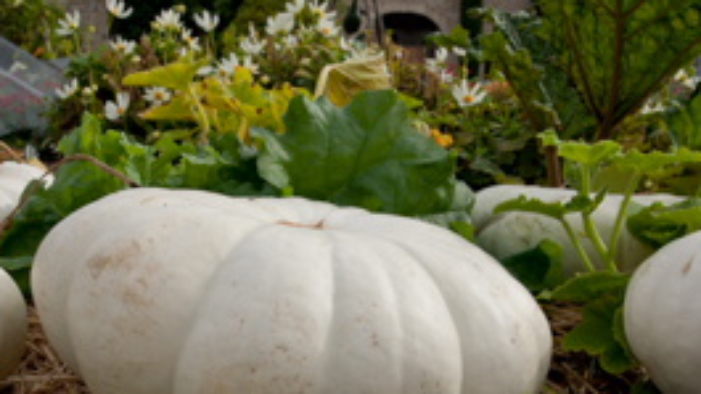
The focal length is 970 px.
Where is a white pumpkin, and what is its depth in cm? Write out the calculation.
Position in the image: (287, 318)
Edge pixels: (33, 281), (546, 355)
Apparent size = √((546 − 33)² + (355 − 281)²) = 518 px
Actual size ≈ 35.2 cm
Distance from the camera = focal length × actual size ÷ apparent size = 970 × 35.2 ÷ 518 = 65.9 cm
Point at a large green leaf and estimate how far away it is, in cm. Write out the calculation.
Position in the image: (363, 159)
Edge pixels: (255, 130), (469, 191)
Apparent size = √((469 − 255)² + (191 − 130)²) = 223 px
Actual size ≈ 20.1 cm
Distance from the camera = focal length × actual size ÷ apparent size = 970 × 20.1 ÷ 223 = 87.4 cm
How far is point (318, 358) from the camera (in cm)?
63.8
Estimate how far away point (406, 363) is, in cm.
65.0
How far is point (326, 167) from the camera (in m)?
0.883
